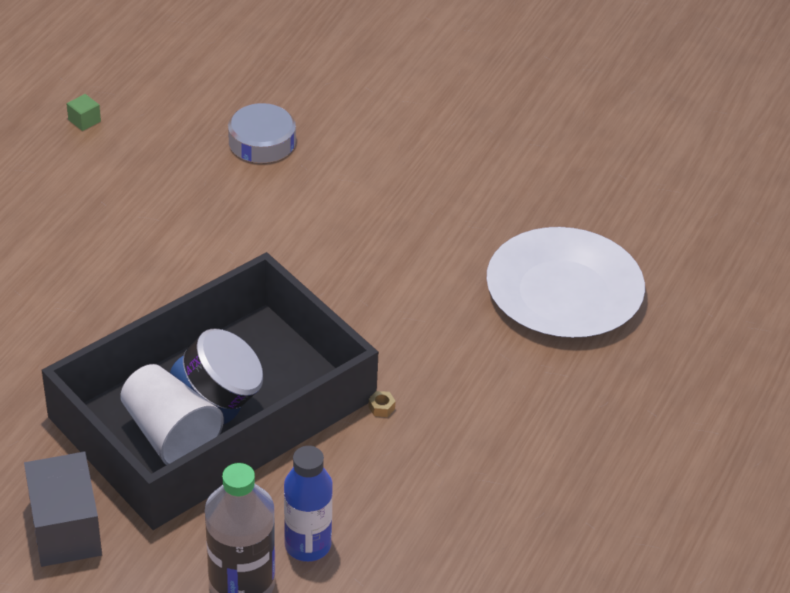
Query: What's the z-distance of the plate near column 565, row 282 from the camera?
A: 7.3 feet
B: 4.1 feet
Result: A
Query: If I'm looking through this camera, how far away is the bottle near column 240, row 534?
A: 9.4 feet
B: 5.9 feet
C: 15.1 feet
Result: B
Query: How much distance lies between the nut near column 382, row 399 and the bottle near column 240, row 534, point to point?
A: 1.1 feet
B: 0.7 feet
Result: A
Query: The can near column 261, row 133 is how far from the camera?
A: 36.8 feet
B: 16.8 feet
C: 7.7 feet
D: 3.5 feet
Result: C
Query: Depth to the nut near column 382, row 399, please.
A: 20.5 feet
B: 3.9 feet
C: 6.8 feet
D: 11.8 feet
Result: C
